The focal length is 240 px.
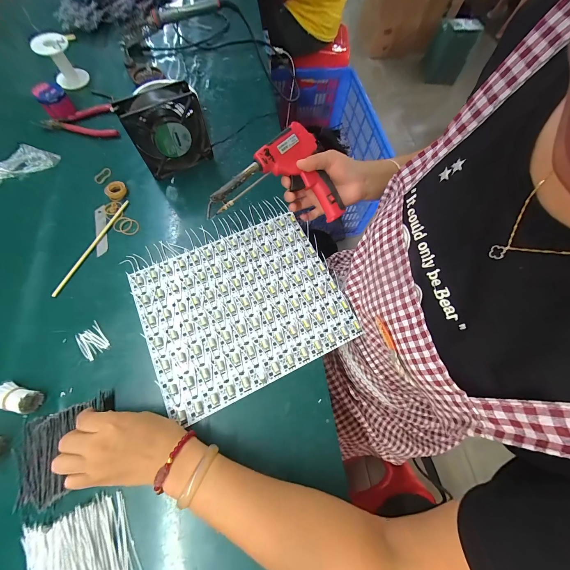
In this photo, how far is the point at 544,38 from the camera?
6.66 inches

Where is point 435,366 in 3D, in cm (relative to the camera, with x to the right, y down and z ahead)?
(12.7, 6.8, 20.6)

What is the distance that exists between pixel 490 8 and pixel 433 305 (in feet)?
9.128

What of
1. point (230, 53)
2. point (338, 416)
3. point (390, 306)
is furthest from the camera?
point (230, 53)

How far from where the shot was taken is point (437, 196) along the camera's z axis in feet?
0.744

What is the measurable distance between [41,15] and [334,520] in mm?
1158

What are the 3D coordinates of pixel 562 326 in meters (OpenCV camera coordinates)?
(0.165, 0.024, 0.145)

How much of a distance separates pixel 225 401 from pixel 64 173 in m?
0.508

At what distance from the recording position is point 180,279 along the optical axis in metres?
0.388

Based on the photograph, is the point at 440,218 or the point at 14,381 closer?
the point at 440,218

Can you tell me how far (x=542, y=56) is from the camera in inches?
6.67

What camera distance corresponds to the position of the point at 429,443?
0.425 m

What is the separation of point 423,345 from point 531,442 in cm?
8.3

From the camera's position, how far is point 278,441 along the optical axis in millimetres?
311

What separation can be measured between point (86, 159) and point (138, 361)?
0.407 m

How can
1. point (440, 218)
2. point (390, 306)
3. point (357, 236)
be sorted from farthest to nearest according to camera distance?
1. point (357, 236)
2. point (390, 306)
3. point (440, 218)

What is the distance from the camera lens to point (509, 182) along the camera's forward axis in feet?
0.576

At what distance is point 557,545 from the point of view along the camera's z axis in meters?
0.143

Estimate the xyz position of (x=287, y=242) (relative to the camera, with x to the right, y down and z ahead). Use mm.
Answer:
(4, -73, 417)

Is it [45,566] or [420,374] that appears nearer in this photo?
[420,374]

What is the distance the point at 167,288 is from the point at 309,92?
1.167 meters

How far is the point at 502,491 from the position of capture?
17.9cm

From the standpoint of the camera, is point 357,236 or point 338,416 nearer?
point 338,416
